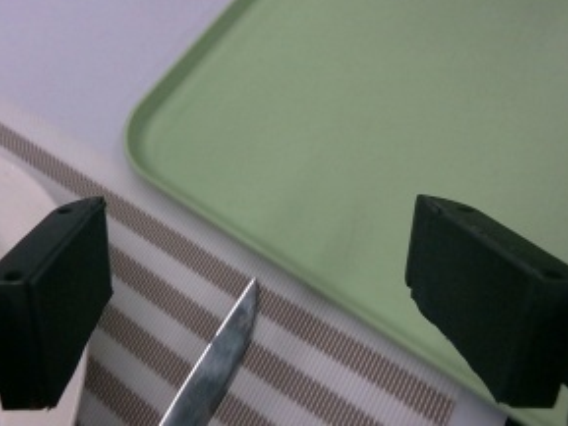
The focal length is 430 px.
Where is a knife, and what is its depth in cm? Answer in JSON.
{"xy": [211, 362], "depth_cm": 18.3}
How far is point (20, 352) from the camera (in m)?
0.067
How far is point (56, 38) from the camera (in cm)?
29.7
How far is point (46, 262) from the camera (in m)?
0.070
